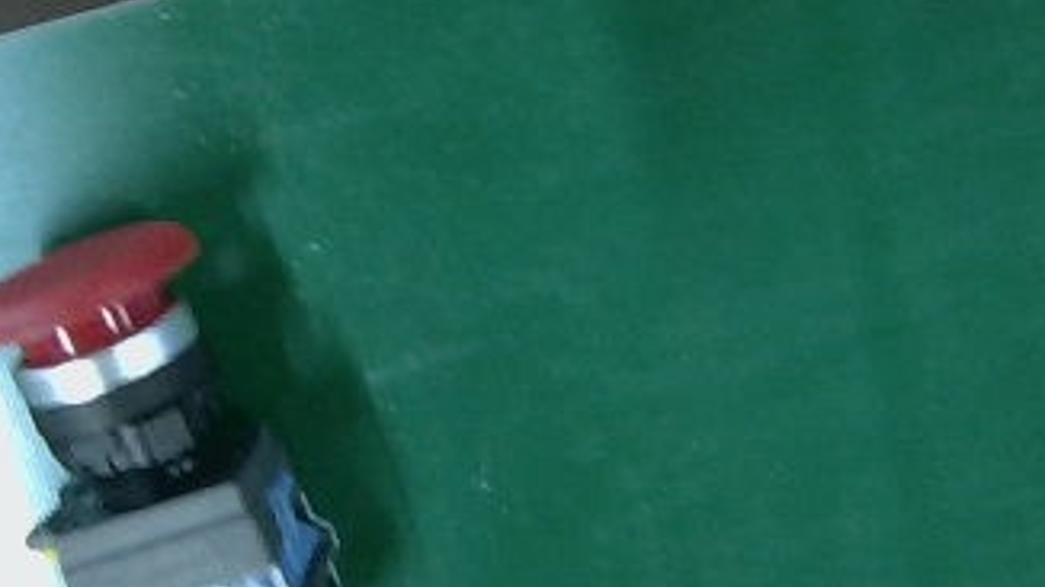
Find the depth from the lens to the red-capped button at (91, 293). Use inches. approx. 9.1 in
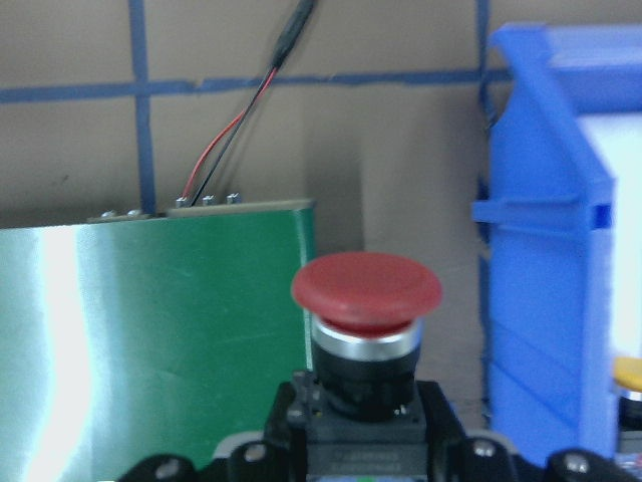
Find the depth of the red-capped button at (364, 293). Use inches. approx. 4.9 in
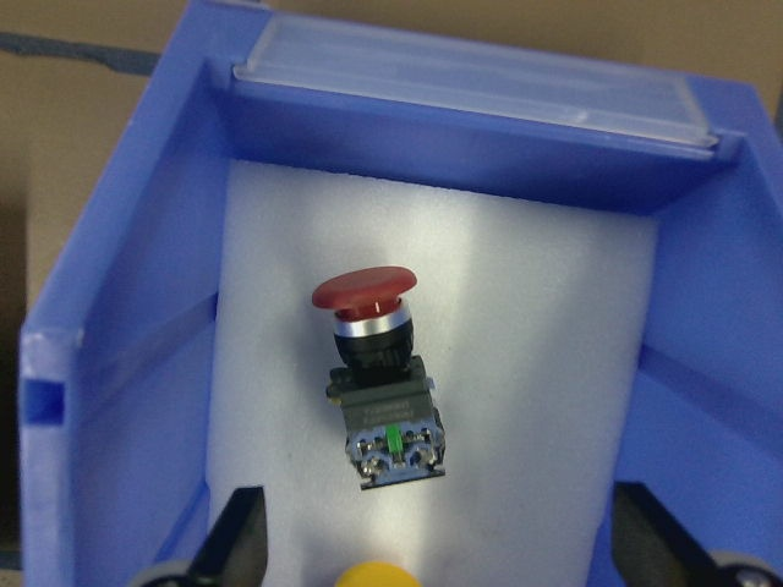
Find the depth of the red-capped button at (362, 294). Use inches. approx. 7.8 in
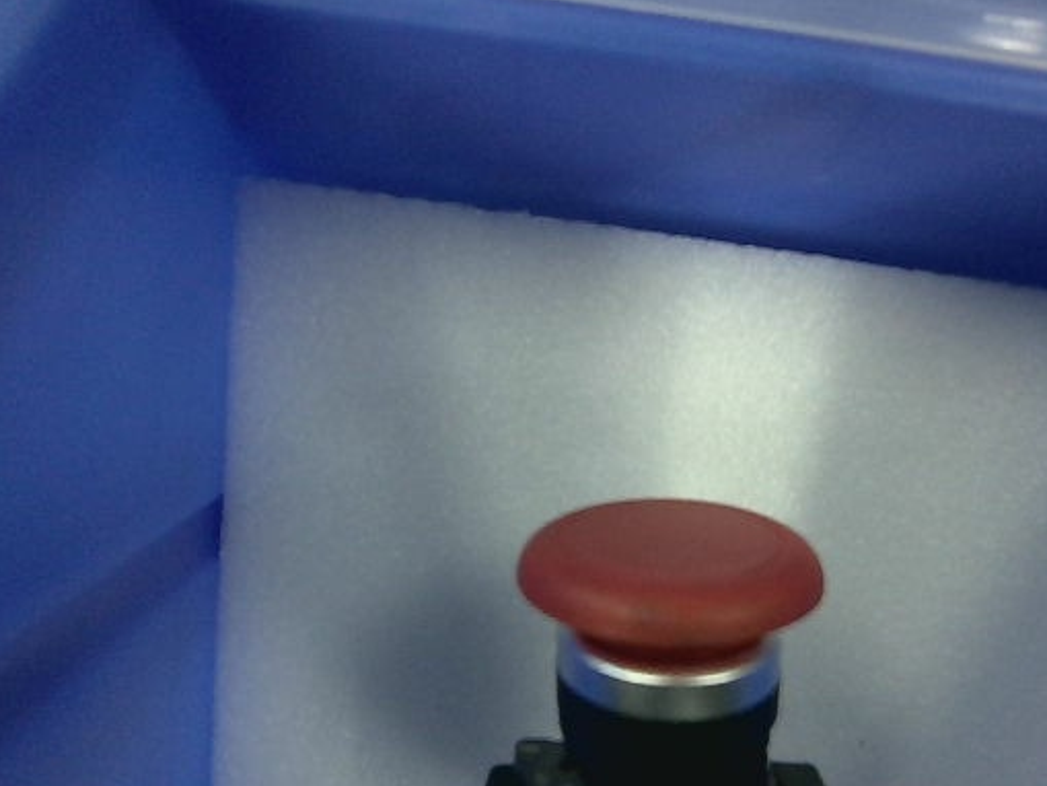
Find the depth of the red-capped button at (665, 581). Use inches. approx. 5.0 in
